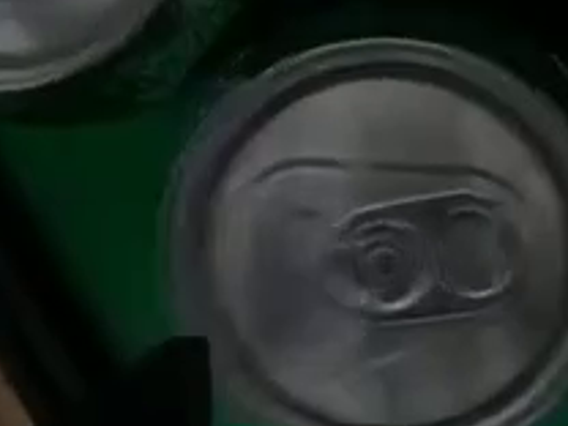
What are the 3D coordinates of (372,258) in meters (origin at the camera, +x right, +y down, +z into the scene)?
(0.011, 0.005, 0.106)

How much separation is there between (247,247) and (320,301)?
11mm

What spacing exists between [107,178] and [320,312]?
15.0 centimetres

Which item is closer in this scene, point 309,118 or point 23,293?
point 309,118

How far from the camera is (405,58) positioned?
103 millimetres

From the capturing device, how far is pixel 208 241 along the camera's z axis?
110mm

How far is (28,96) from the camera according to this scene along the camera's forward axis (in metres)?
0.123

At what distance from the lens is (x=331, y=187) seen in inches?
4.19

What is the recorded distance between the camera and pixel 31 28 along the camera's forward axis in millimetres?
117

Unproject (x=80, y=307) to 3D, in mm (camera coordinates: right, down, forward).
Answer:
(-58, 27, 255)

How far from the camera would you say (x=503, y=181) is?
0.103 meters

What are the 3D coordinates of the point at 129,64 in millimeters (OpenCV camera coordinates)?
(-21, -20, 122)

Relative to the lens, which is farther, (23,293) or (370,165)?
(23,293)

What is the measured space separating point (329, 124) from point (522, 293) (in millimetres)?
31

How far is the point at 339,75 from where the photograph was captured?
104 millimetres

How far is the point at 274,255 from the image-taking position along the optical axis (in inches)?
4.28

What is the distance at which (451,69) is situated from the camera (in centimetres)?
10.2

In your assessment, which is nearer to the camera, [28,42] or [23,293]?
[28,42]

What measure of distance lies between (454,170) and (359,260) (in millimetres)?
16

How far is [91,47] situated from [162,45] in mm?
10
